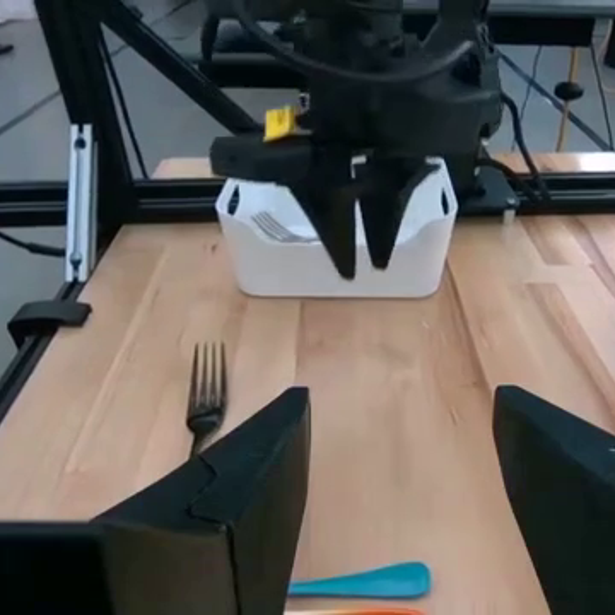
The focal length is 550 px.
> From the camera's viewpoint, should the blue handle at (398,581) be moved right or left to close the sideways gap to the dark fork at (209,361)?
left
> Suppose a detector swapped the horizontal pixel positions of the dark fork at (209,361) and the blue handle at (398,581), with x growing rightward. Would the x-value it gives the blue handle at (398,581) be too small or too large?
too small
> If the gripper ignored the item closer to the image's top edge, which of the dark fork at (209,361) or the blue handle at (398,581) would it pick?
the blue handle
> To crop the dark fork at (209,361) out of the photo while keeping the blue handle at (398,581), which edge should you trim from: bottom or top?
top
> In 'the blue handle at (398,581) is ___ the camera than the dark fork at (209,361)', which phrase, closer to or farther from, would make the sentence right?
closer to
